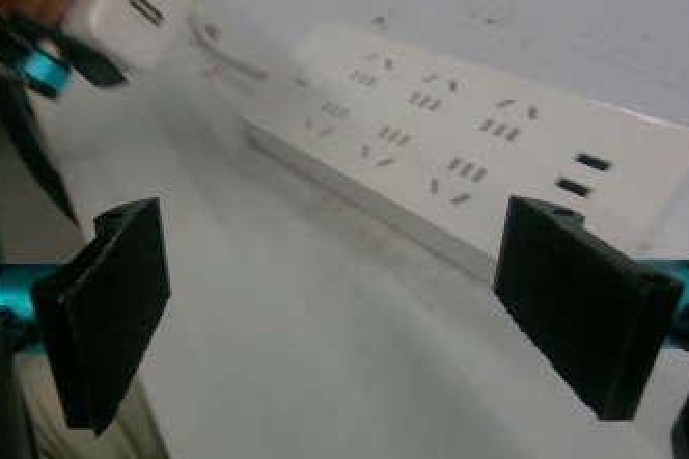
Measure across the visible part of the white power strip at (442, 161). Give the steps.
Actual span ≈ 21.2 cm
Edge pixels: (247, 102), (650, 224)
Span in the image = sqrt((650 - 247)^2 + (224 - 102)^2) = 421 px
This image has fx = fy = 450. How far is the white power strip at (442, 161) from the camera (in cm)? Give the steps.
Distance = focal length * actual span / span in the image = 450 * 21.2 / 421 = 22.7 cm
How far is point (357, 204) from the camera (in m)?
0.245
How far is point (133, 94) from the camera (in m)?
0.391
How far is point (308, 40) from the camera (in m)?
0.287
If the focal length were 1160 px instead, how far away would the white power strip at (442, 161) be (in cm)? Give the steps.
Distance = focal length * actual span / span in the image = 1160 * 21.2 / 421 = 58.4 cm
